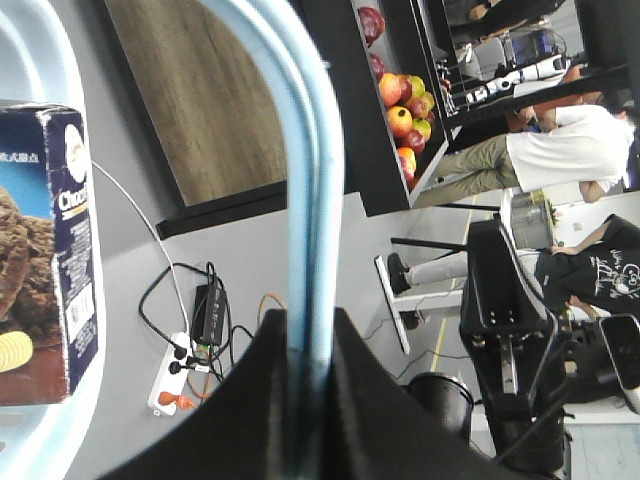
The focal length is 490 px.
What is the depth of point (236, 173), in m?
1.273
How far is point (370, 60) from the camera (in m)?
1.014
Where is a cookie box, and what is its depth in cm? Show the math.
Location: (47, 295)
Endpoints: (48, 403), (49, 105)
Size in pixels = √((49 - 48)² + (403 - 105)²) = 298 px
True size ≈ 12.6 cm
Depth = focal length × true size / size in pixels = 490 × 12.6 / 298 = 20.7 cm
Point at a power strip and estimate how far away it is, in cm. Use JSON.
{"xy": [170, 382], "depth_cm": 137.1}
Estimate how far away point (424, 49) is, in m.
1.569
